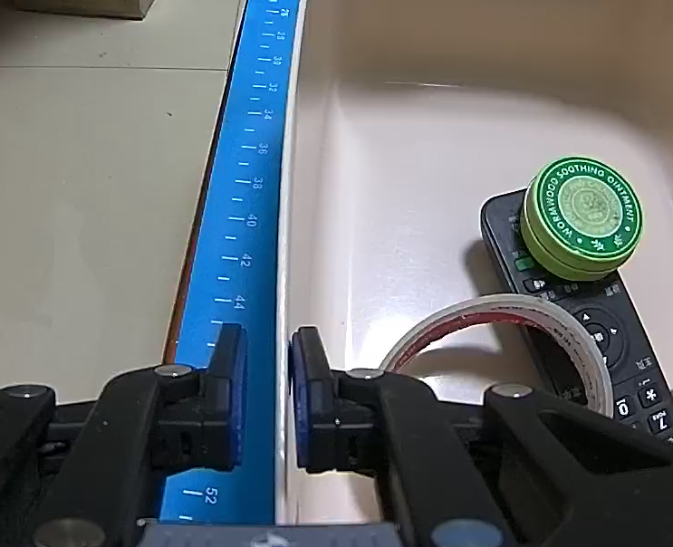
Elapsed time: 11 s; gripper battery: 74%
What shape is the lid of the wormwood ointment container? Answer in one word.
Round
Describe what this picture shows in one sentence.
A black two-fingered gripper straddles the edge of a pale tray holding a roll of tape, a black remote control and a green ointment container, with a blue measuring strip alongside.
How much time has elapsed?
11 seconds
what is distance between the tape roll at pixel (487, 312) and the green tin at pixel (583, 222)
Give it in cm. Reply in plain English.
Estimated: 5.2 centimeters.
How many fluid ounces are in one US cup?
There are 8 fluid ounces in one US cup.
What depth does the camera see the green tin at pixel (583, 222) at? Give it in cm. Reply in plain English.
24.2 centimeters or so.
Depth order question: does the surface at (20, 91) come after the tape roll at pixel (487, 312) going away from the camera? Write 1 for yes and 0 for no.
1
